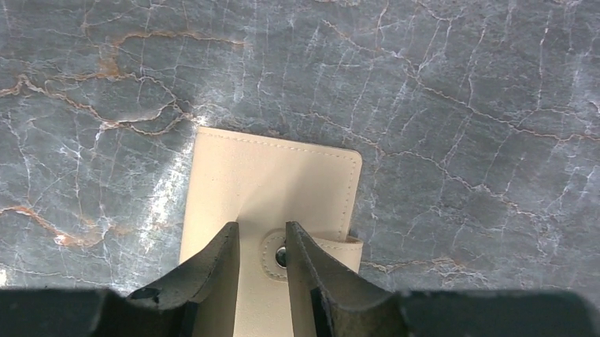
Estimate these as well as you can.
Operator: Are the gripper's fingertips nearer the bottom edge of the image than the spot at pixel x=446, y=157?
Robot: yes
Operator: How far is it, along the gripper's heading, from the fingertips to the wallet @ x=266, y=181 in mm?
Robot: about 25 mm
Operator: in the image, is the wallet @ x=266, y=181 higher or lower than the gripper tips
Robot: higher
